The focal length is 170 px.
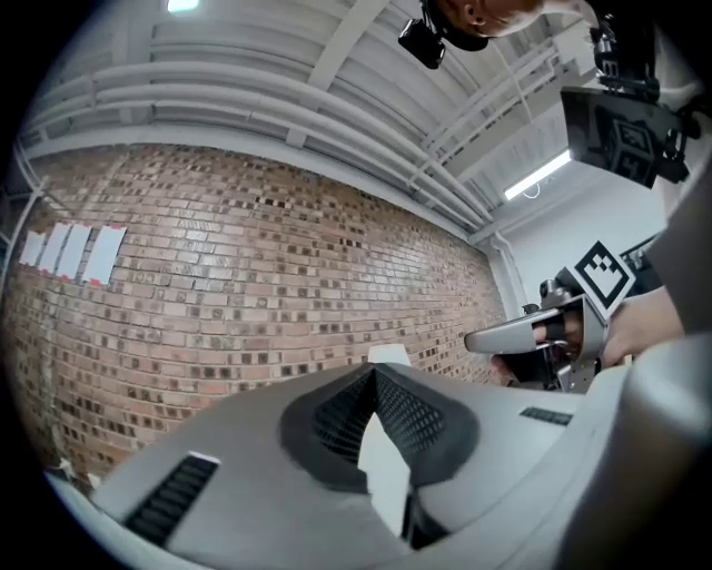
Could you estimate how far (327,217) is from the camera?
1.048 metres

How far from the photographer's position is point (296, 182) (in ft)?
3.300

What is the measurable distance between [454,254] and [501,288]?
159.2 centimetres

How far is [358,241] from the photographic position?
3.694 ft

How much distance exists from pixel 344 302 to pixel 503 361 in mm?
807

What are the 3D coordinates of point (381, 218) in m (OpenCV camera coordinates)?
(0.131, -0.502, 1.351)

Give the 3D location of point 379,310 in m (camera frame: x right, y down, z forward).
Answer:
(0.091, 0.194, 1.022)

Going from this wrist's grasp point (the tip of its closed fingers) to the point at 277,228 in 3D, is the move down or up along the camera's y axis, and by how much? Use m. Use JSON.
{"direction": "up", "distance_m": 0.327}

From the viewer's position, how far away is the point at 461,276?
1824 mm

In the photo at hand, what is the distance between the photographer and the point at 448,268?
1.705 metres

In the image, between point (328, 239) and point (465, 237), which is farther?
point (465, 237)

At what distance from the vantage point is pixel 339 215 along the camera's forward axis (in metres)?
1.113

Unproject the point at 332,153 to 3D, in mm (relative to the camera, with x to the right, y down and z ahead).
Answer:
(-336, -1273, 1447)

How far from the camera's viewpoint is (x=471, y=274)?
6.661 feet

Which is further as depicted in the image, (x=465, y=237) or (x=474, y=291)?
(x=465, y=237)

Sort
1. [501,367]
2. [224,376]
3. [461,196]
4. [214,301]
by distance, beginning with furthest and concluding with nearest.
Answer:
1. [461,196]
2. [214,301]
3. [224,376]
4. [501,367]

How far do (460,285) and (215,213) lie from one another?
2.155 m

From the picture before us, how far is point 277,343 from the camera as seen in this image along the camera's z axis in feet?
2.162

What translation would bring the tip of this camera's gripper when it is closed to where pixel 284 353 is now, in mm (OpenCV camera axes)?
(-364, 276, 550)

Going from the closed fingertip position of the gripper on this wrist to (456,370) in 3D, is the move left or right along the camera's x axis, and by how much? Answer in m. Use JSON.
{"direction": "right", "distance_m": 0.766}

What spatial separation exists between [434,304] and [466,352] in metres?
0.622

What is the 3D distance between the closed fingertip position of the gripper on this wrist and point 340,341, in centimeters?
77.2

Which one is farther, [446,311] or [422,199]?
[422,199]

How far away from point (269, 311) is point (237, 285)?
0.613ft

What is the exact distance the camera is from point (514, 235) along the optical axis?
2286 millimetres

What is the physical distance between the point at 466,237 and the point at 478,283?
80.2 cm

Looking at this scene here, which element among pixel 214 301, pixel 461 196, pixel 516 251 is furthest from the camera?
pixel 516 251
